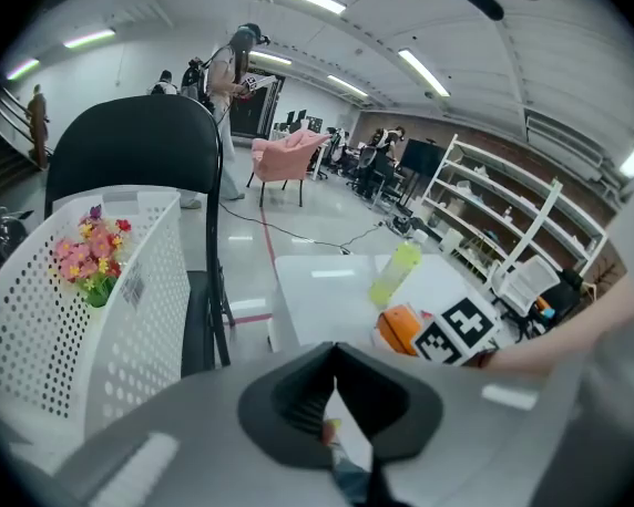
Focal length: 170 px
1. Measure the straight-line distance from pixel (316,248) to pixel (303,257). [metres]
About 0.866 metres.
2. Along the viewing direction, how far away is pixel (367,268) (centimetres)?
55.4 centimetres, roughly.
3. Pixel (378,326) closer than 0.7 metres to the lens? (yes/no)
Yes
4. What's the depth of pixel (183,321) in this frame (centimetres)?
25.7 centimetres, roughly.
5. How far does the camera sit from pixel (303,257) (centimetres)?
It's 49.6 centimetres away.
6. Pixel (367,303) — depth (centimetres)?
It's 42.0 centimetres away.
